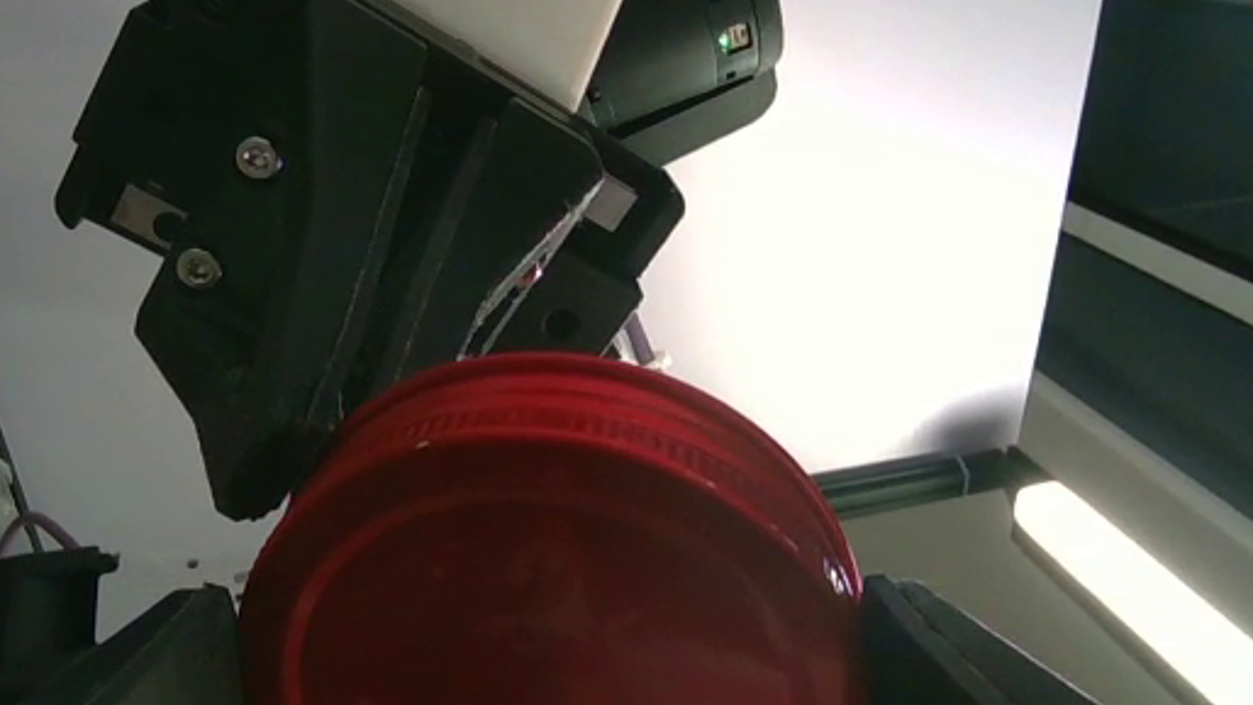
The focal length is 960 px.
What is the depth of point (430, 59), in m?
0.15
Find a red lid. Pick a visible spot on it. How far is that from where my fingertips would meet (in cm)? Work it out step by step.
Where the fingertips would meet: at (547, 639), depth ≈ 9.5 cm
Red lid: at (549, 611), depth ≈ 8.7 cm
Forward = object depth − fingertip depth = 8.7 − 9.5 = -0.8 cm
Right of the fingertips ≈ 0.0 cm
Down from the fingertips ≈ -0.6 cm
Distance = √(forward² + right² + down²) = √((-0.8)² + 0.0² + (-0.6)²) = 1.0 cm
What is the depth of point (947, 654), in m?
0.07
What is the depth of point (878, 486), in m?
0.94
